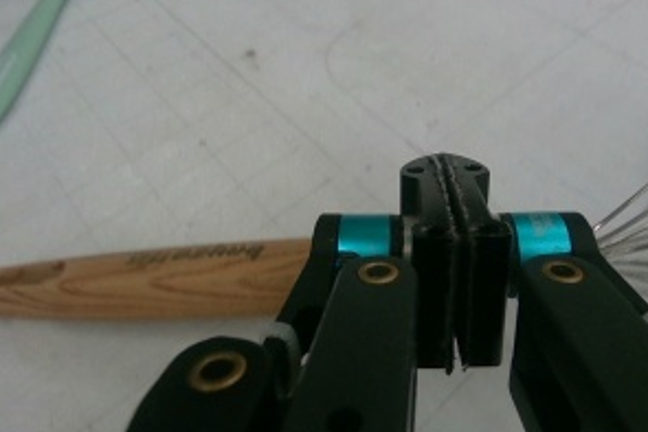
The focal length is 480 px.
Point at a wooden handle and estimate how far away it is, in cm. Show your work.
Position in the image: (220, 279)
Edges: (137, 253), (141, 317)
Span in the image = √((141 − 137)² + (317 − 253)²) = 64 px
Physical span ≈ 1.7 cm
Depth = focal length × physical span / span in the image = 480 × 1.7 / 64 = 12.8 cm
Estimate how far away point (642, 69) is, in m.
0.20
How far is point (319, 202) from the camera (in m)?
0.16
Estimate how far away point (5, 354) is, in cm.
13.4
